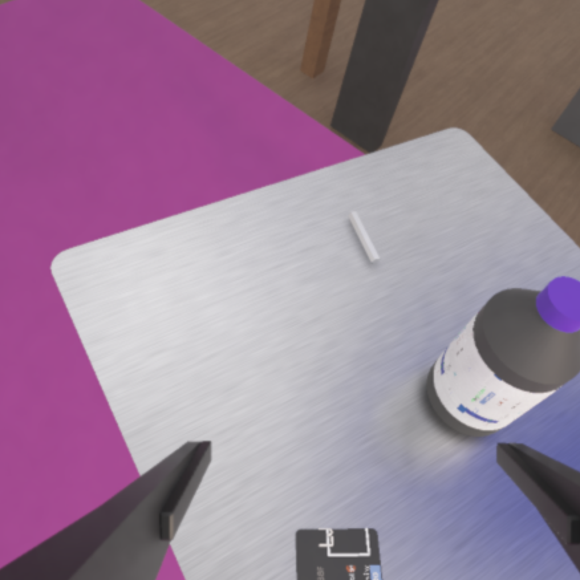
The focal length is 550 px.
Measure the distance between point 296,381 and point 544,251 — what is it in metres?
0.284

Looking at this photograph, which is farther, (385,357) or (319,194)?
(319,194)

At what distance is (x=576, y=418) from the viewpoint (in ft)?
1.403

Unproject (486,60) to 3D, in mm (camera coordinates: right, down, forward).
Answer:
(838, -980, 2313)

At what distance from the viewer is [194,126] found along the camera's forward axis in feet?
1.756

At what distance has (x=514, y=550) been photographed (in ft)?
1.203

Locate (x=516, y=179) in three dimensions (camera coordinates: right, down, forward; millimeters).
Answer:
(804, -390, 1925)

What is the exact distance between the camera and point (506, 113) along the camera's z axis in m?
2.130

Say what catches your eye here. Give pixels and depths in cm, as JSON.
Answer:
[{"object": "bottle", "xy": [511, 356], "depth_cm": 32.6}]

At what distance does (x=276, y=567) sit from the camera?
1.113 feet

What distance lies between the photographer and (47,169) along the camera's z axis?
47.8 centimetres

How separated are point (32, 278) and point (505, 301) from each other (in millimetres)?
338

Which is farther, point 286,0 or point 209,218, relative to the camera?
point 286,0

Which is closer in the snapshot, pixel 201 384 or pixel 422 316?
pixel 201 384

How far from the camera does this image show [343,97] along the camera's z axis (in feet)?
5.899

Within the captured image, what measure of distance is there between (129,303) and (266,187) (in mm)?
168

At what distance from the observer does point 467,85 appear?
7.183 feet

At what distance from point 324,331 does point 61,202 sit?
0.243 m
